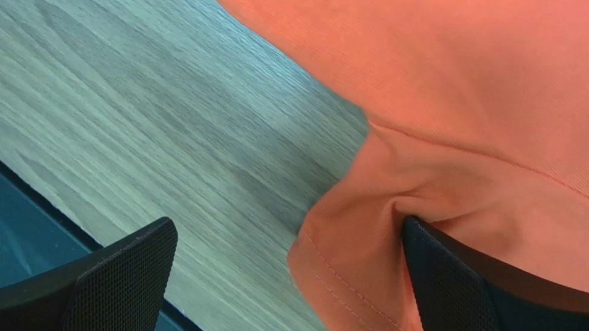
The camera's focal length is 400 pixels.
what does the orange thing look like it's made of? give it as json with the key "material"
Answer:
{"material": "fabric"}
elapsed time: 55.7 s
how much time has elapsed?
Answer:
55.7 s
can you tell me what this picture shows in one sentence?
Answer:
a close-up of a crumpled orange cloth on a grey wood-grain surface, with two dark gripper fingers coming in at the bottom and one of them touching the cloth.
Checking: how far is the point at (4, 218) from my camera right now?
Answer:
264 mm
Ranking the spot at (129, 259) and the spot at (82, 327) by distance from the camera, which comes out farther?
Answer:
the spot at (129, 259)
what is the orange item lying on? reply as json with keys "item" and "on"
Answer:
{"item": "orange cloth", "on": "grey wood-grain surface"}
